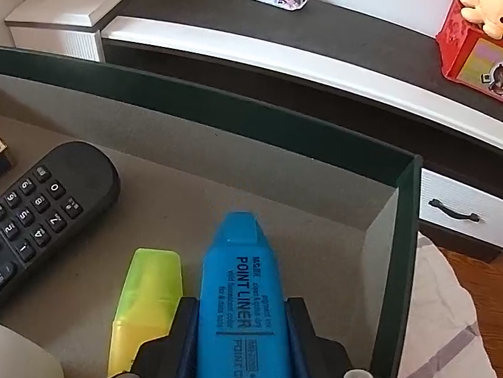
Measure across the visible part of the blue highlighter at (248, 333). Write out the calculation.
Real size: about 2.3 cm
Opposite edges: (197, 335), (287, 333)
Size in pixels = sqrt((287 - 197)^2 + (335 - 333)^2) = 90 px
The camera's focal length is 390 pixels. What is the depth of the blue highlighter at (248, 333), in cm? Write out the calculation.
Depth = focal length * real size / size in pixels = 390 * 2.3 / 90 = 10.0 cm
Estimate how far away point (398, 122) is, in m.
0.798
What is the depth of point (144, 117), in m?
0.161
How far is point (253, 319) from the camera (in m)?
0.101
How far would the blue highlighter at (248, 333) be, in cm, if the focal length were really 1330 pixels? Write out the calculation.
Depth = focal length * real size / size in pixels = 1330 * 2.3 / 90 = 34.0 cm
